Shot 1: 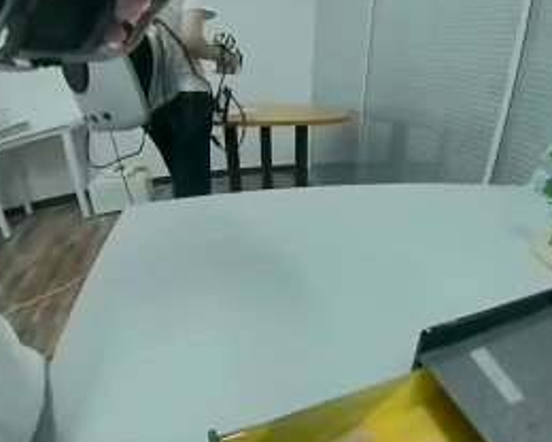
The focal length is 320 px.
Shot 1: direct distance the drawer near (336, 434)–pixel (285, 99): 2949mm
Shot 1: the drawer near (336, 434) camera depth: 167mm
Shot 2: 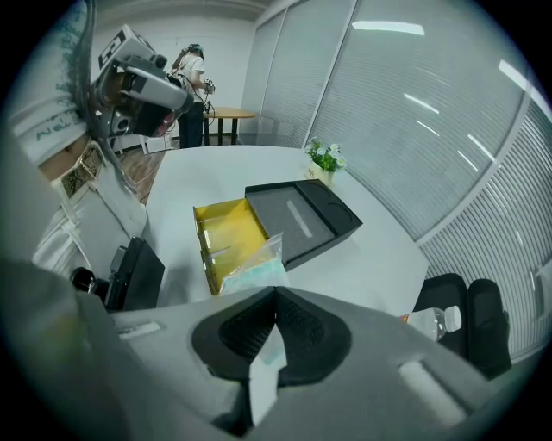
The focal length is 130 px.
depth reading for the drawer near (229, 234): 291mm
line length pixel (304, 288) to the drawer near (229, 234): 207mm
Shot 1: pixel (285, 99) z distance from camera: 2865mm
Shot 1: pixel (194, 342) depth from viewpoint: 275mm
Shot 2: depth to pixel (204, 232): 280mm
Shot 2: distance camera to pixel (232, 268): 246mm
